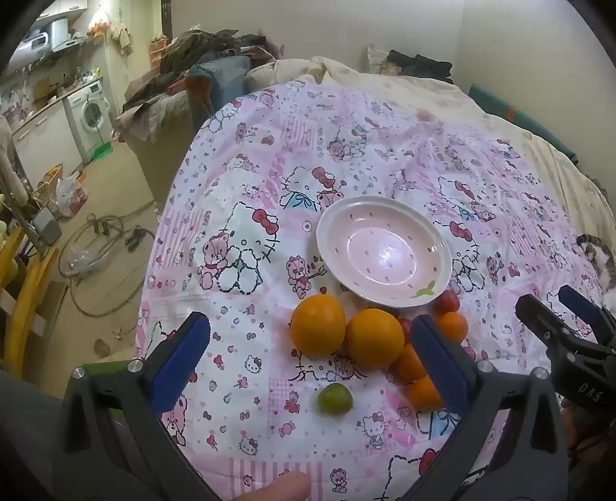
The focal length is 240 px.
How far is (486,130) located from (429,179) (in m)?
0.71

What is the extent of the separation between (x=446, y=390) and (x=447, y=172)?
542mm

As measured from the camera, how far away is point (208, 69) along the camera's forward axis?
35.3 centimetres

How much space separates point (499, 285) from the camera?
0.992 ft

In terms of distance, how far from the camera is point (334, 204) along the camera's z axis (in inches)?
13.61

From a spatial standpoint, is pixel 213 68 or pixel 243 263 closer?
pixel 243 263

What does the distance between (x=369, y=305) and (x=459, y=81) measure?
5.698ft

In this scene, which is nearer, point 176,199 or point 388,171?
point 176,199

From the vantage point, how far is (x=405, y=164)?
17.98 inches

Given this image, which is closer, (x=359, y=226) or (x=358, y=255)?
(x=358, y=255)

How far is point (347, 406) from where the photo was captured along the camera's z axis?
0.17 meters

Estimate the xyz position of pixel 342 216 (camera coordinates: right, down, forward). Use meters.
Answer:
(0.049, -0.046, 0.350)

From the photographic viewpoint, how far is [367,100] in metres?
0.68

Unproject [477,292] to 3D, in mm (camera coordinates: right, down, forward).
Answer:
(244, 66, 278)

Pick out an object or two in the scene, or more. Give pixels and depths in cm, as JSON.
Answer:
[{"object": "pink cartoon sheet", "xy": [246, 162], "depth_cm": 40.6}, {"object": "green fruit", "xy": [335, 399], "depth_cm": 17.8}, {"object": "empty plate", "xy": [435, 285], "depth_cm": 27.5}]

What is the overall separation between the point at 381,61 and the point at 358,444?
177.3cm

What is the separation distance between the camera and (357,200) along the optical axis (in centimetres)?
36.5

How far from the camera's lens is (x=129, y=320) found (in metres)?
0.68
